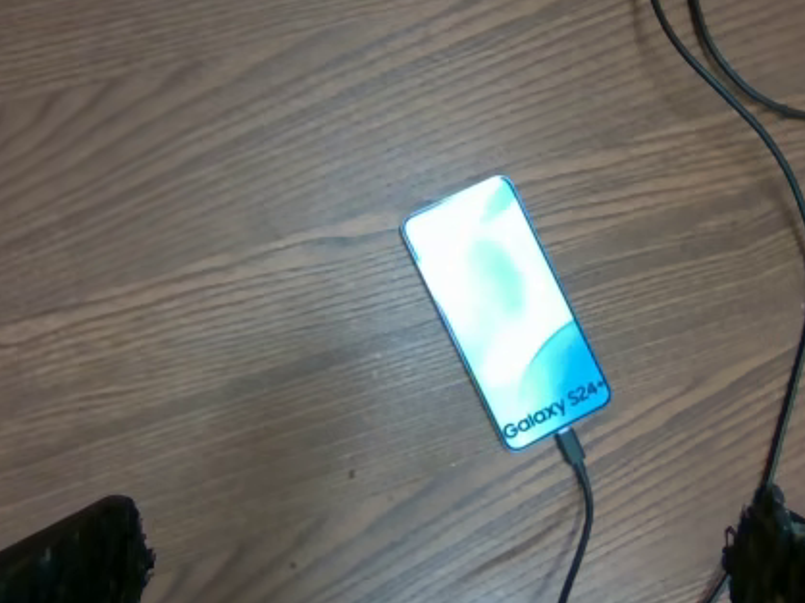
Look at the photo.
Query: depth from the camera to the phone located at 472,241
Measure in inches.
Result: The depth is 15.1 inches.
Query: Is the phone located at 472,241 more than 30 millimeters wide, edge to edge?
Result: Yes
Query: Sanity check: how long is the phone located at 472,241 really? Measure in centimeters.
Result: About 15.8 centimeters, I think.
